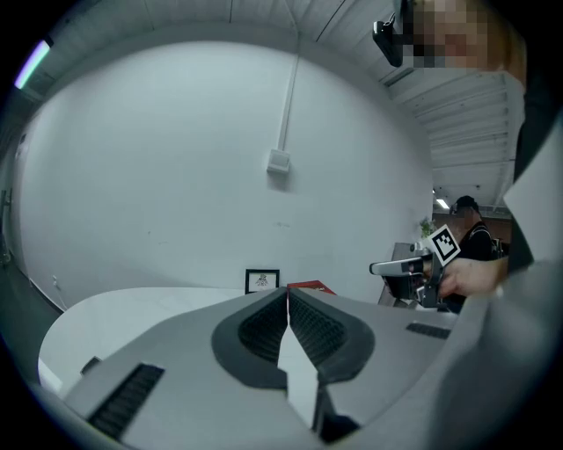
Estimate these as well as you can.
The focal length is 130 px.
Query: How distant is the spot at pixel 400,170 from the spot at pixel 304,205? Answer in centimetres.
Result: About 95.3 centimetres
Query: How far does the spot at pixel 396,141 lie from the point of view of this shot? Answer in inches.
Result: About 31.6 inches
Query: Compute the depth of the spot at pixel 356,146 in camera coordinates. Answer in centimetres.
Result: About 67.1 centimetres
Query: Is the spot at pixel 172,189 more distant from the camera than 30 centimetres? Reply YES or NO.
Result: YES
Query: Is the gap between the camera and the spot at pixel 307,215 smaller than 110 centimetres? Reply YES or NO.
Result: YES
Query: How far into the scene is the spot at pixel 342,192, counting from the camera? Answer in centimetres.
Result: About 66.3 centimetres
